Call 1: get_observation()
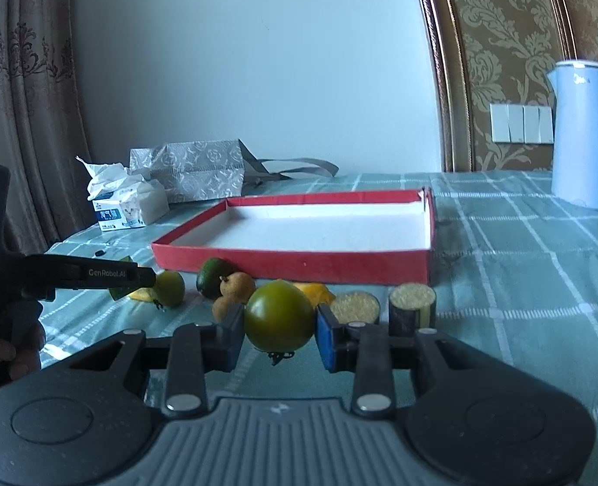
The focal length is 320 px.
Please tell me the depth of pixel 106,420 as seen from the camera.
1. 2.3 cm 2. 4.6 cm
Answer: 2
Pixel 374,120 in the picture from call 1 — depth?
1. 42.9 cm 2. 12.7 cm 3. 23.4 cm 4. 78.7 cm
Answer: 4
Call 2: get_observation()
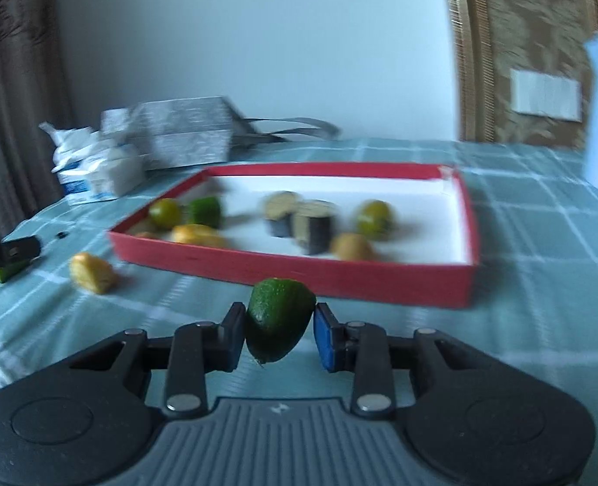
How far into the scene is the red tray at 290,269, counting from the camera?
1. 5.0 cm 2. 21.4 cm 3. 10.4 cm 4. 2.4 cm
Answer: 2
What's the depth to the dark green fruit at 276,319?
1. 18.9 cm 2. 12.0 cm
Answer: 2
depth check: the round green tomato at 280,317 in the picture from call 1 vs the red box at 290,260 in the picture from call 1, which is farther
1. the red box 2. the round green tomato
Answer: 1
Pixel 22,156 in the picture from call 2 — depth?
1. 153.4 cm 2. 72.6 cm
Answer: 2
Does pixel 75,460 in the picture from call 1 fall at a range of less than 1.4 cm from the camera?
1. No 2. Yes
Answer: 1
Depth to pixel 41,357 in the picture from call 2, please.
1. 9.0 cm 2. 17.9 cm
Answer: 2
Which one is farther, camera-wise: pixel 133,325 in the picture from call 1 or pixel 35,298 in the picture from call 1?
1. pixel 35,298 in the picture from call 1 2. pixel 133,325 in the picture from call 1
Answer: 2
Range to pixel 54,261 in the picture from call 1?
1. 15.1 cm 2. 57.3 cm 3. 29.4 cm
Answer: 1
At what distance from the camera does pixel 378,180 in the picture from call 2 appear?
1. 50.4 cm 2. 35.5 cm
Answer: 2
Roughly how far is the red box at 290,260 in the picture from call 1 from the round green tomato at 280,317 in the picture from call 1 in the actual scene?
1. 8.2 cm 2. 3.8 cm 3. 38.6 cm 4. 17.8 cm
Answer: 4
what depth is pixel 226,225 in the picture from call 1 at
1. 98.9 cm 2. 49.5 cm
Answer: 2
